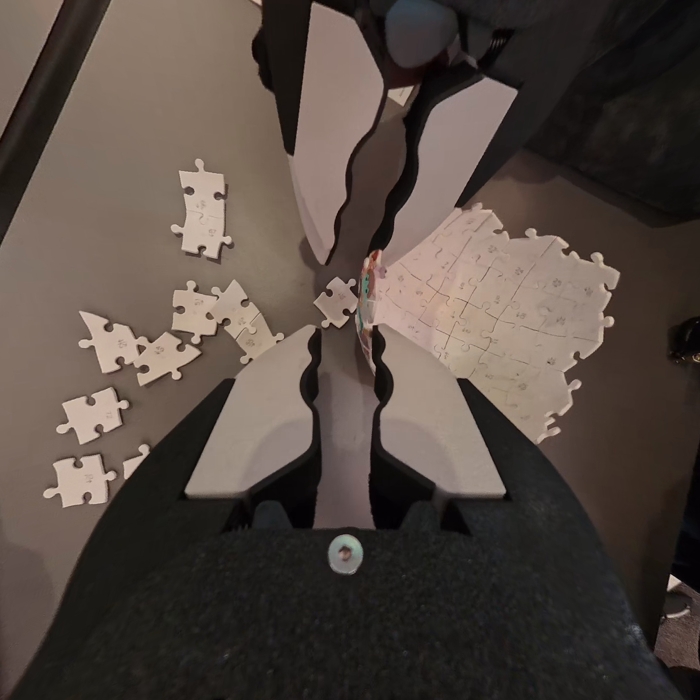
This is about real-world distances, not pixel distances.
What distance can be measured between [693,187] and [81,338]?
18.88 inches

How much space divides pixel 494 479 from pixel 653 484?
0.333 meters

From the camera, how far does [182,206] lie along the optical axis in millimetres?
200

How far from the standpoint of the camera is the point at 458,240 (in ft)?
0.589

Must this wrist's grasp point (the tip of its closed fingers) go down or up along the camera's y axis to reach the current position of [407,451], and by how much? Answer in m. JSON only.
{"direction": "down", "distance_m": 0.034}

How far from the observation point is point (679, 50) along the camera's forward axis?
0.199 m

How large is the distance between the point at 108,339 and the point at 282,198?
0.149m

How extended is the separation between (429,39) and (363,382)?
0.586 feet

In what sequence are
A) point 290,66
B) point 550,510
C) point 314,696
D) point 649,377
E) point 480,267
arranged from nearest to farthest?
point 314,696, point 550,510, point 290,66, point 480,267, point 649,377

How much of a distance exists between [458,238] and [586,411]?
0.664ft

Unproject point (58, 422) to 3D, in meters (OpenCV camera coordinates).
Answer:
(-0.182, 0.045, 0.183)

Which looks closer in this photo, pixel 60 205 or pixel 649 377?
pixel 60 205

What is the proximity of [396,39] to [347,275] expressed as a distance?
130 mm

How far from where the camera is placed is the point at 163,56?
20.0 cm

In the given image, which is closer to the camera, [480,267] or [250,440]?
[250,440]

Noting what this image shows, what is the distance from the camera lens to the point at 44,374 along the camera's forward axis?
0.598ft

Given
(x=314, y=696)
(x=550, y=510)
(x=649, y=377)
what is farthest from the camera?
(x=649, y=377)

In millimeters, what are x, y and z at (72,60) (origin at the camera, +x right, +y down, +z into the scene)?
(-179, -187, 190)

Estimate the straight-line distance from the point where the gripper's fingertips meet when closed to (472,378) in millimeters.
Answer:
100

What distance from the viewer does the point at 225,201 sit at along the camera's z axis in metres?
0.206

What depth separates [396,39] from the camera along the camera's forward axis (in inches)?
4.06

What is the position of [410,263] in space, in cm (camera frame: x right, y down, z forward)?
(3.9, -5.6, 19.0)

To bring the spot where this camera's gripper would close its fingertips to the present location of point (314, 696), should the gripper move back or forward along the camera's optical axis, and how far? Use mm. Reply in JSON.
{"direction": "back", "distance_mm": 107}

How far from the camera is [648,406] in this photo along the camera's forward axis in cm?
27.0

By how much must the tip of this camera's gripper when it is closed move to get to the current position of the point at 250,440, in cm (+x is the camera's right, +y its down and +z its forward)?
(-2.3, 3.2, -7.0)

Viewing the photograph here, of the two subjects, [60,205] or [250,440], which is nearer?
[250,440]

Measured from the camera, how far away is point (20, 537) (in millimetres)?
177
